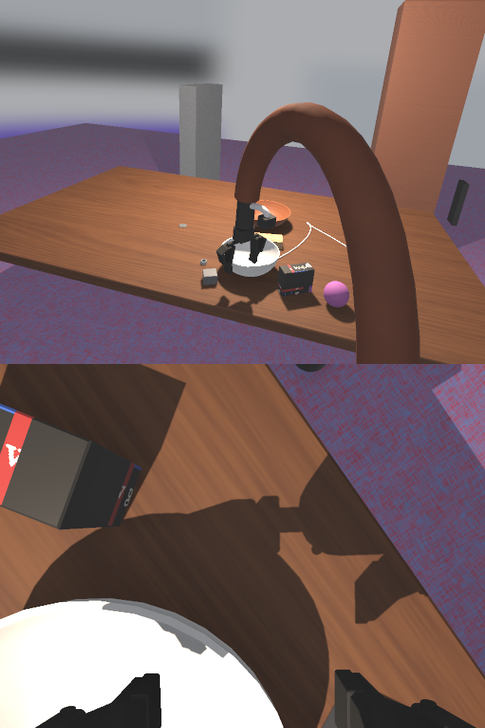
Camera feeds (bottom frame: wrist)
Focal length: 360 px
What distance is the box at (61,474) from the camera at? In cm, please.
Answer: 11.9 cm.
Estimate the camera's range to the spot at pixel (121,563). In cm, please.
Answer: 18.6 cm.
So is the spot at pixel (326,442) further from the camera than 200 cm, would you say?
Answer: Nope.
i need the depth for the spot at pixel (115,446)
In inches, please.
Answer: 7.1 in.
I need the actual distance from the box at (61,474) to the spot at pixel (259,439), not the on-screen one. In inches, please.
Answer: 3.9 in.
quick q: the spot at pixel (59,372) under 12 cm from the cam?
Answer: Nope.
